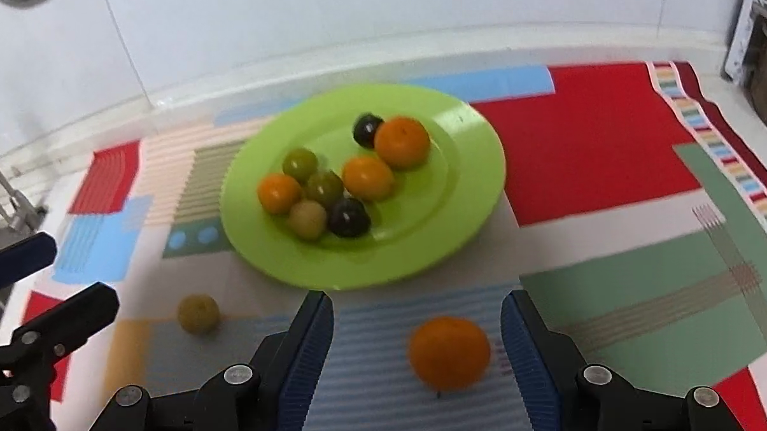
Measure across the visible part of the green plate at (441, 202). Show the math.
Real size ≈ 21.4 cm
Edge pixels: (223, 225), (501, 146)
Size in pixels = √((501 − 223)² + (225 − 146)²) = 289 px
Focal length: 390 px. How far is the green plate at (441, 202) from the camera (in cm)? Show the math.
Distance from the camera = focal length × real size ÷ size in pixels = 390 × 21.4 ÷ 289 = 28.9 cm
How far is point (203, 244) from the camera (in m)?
0.272
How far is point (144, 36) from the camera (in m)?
0.302
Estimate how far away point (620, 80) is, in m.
0.366
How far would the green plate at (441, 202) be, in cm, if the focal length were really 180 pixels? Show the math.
Distance from the camera = focal length × real size ÷ size in pixels = 180 × 21.4 ÷ 289 = 13.3 cm
